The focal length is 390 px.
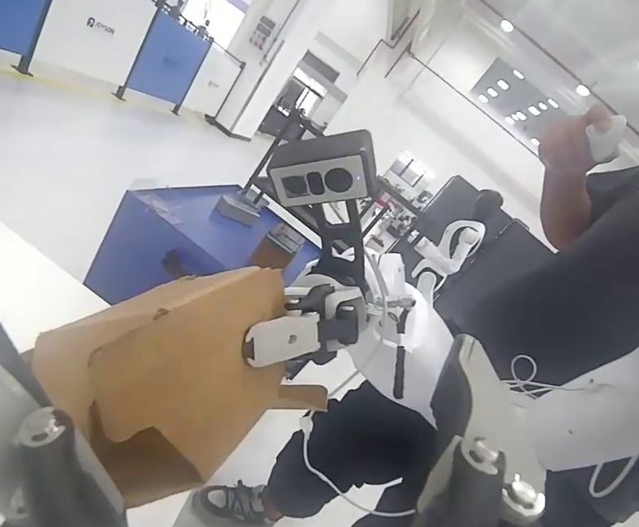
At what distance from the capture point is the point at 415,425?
0.752m

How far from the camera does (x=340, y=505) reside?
154.5cm

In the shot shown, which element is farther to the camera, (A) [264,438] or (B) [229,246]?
(A) [264,438]

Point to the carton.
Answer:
[166, 356]

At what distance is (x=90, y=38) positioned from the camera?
369.9cm

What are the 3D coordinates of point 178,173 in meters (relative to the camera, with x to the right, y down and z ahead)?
(-1.386, -0.891, 3.836)

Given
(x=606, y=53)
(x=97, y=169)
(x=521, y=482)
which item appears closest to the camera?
(x=521, y=482)

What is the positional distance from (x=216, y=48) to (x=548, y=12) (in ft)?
15.735

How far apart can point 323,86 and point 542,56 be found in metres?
3.564

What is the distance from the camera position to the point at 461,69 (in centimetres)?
740.3

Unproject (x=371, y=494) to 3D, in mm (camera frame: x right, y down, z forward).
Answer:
(260, 1093, 1744)

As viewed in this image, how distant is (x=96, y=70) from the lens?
395.6 cm

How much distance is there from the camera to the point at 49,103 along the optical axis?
3176 mm

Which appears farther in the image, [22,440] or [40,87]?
[40,87]

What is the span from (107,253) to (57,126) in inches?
115.00

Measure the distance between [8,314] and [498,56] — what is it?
821.9 centimetres

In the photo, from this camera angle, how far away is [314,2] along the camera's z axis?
583.3cm

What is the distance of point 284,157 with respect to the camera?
0.269 metres
